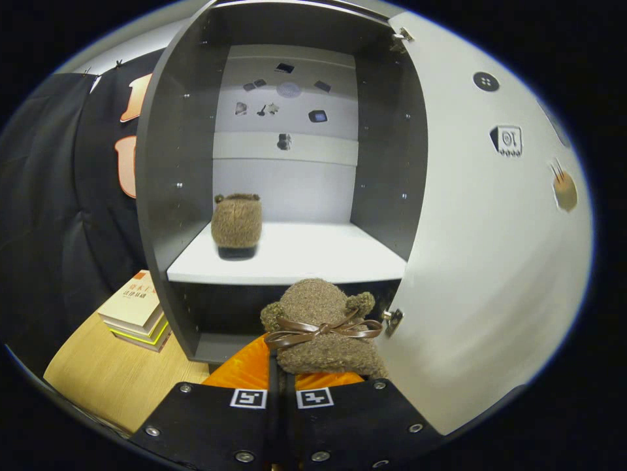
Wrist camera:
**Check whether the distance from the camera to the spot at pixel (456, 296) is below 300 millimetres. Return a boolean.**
True

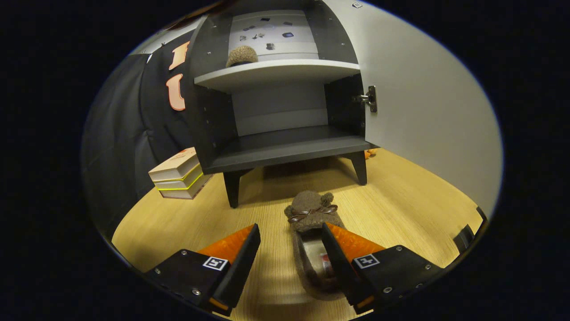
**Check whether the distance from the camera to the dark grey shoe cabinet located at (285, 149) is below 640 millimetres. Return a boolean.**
True

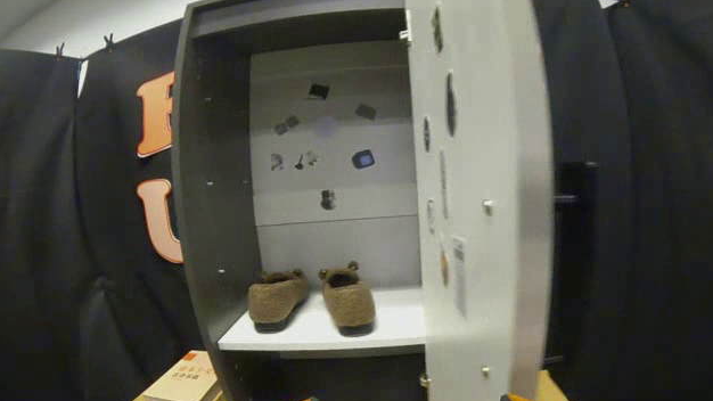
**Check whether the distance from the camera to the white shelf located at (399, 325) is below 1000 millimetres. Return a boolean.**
True

